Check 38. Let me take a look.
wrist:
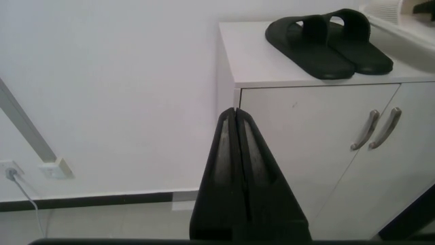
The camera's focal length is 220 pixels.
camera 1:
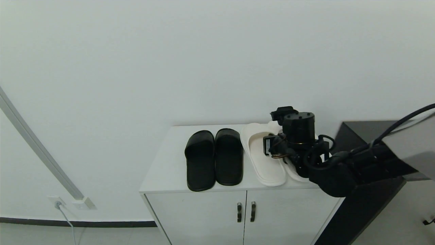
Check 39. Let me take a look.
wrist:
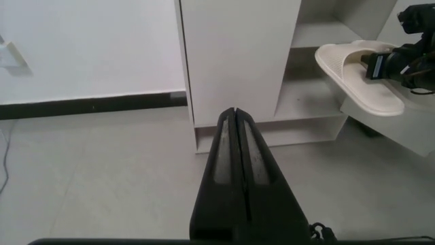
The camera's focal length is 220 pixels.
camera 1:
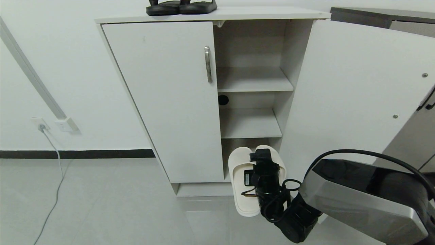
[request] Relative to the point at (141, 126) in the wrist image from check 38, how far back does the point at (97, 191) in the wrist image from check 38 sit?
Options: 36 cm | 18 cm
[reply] 18 cm
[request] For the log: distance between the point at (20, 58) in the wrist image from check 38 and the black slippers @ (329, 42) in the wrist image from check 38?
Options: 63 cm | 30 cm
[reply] 63 cm
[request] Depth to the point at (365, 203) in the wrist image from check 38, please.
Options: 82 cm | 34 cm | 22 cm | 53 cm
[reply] 53 cm
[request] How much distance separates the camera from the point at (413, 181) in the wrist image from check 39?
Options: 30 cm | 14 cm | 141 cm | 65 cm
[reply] 65 cm
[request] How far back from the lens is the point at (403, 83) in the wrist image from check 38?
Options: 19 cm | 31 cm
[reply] 31 cm
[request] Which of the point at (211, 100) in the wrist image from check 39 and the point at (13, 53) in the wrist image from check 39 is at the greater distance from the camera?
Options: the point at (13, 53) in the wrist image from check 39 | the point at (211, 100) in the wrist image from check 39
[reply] the point at (13, 53) in the wrist image from check 39
